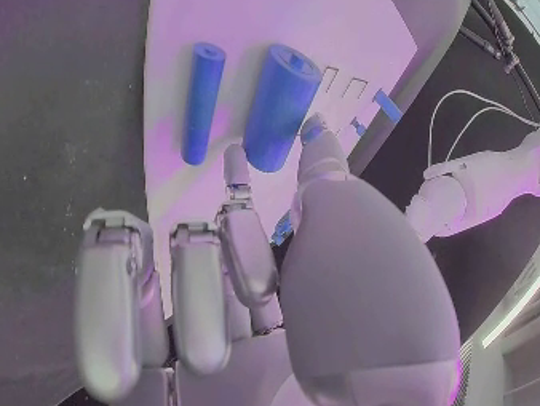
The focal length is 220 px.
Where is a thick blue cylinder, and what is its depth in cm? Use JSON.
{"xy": [280, 109], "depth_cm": 11.5}
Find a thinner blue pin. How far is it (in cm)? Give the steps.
Pixel: (203, 103)
Opposite edges: (195, 165), (210, 45)
Size in pixels = √((210 - 195)² + (165 - 45)²) = 121 px
Real size ≈ 5.0 cm
Depth = focal length × real size / size in pixels = 220 × 5.0 / 121 = 9.1 cm
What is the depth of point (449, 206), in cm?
32.6
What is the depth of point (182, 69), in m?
0.08
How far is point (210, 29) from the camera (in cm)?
8.0
